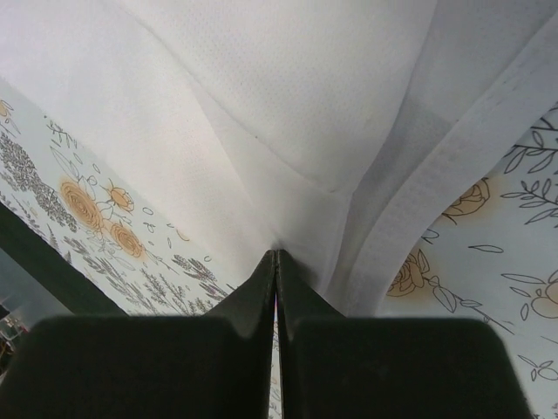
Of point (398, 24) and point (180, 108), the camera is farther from point (180, 108).
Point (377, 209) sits 11.3 centimetres from the camera.
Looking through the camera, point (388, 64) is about 8.7 centimetres away.
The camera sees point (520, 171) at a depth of 8.6 centimetres.
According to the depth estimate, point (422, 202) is 10.3 centimetres from the camera.
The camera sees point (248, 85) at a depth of 11.1 centimetres.
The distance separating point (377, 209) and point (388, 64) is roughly 4.5 centimetres.
